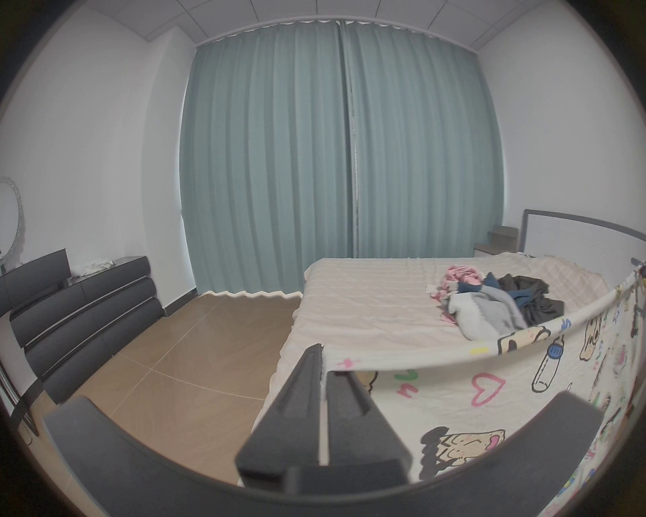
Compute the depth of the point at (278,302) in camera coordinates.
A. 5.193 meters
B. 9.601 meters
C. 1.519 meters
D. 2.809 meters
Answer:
C
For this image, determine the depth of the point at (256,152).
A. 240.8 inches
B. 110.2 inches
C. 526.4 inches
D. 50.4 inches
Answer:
D
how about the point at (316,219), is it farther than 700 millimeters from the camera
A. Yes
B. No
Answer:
A
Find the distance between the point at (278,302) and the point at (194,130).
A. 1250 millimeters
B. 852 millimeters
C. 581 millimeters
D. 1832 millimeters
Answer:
D
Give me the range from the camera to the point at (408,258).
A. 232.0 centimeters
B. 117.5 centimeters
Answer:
B
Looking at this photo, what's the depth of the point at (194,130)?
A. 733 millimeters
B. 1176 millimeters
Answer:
B
